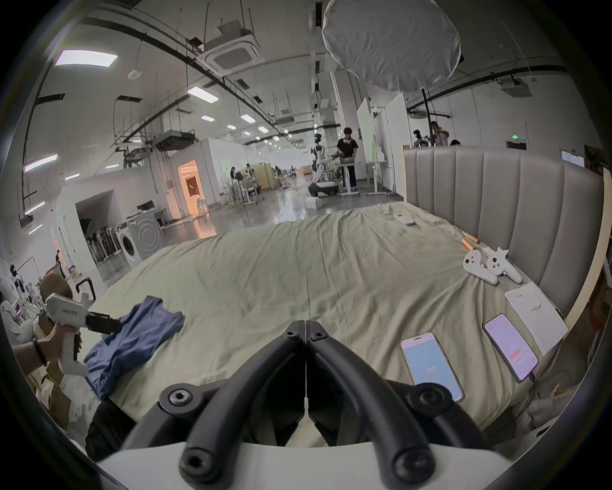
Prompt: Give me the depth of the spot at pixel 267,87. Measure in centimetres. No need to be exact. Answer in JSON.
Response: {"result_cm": 555}

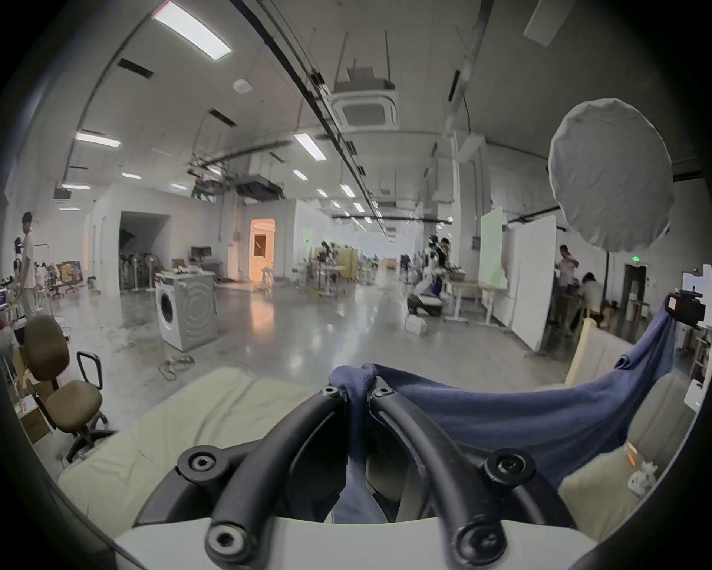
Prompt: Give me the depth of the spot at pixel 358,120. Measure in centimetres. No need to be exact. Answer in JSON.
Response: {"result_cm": 263}

